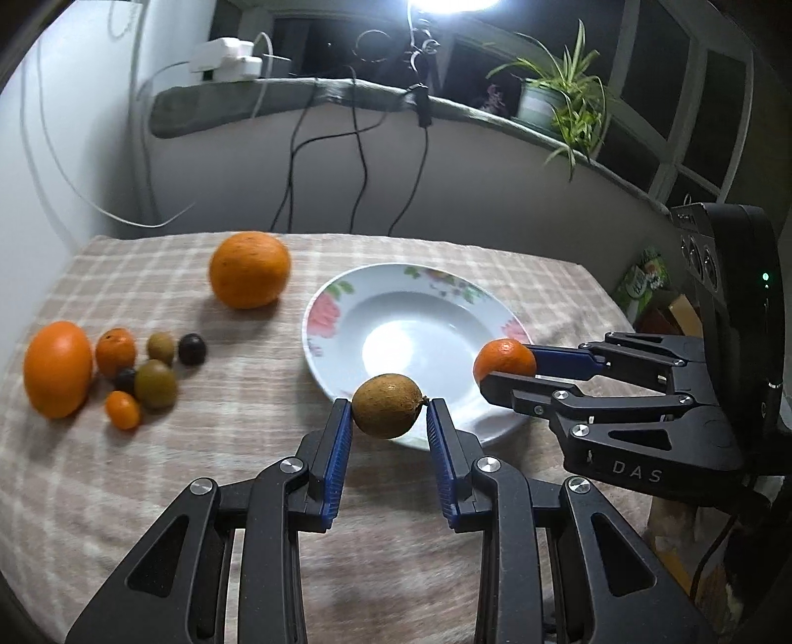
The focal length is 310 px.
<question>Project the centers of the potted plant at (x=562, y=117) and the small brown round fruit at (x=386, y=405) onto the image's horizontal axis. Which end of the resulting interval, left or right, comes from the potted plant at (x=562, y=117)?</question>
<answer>right</answer>
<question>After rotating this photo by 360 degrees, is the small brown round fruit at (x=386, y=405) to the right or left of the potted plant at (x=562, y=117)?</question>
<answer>left</answer>
